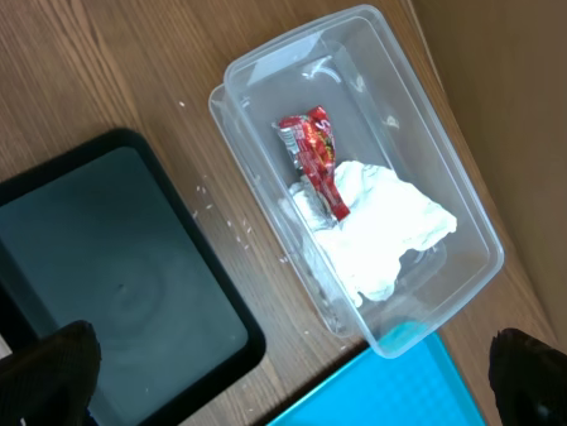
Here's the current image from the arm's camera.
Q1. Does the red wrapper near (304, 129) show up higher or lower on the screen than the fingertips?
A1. higher

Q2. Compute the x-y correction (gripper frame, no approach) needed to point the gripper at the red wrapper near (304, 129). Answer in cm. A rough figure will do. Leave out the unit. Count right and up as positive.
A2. 1, -6

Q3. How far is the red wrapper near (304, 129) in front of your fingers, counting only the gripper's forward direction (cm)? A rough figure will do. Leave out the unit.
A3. 38

